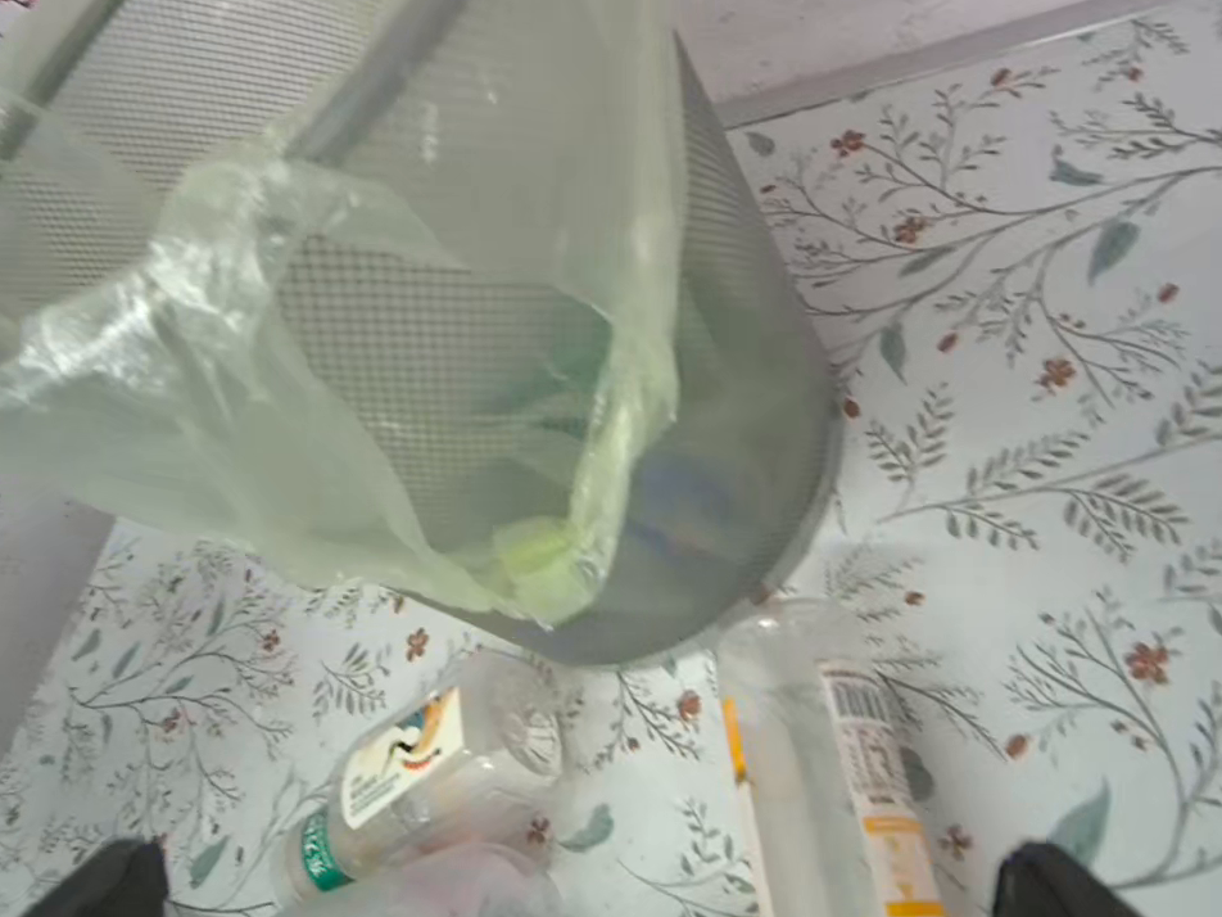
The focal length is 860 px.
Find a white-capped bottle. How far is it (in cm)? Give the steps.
Location: (838, 843)
Opposite edges: (757, 896), (931, 860)
Apparent span = sqrt((931 - 757)^2 + (896 - 860)^2) = 178 px
Real span: about 5.5 cm
Distance = focal length * real span / apparent span = 860 * 5.5 / 178 = 26.6 cm
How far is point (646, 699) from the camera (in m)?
0.392
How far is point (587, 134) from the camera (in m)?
0.203
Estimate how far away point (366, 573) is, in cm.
24.1
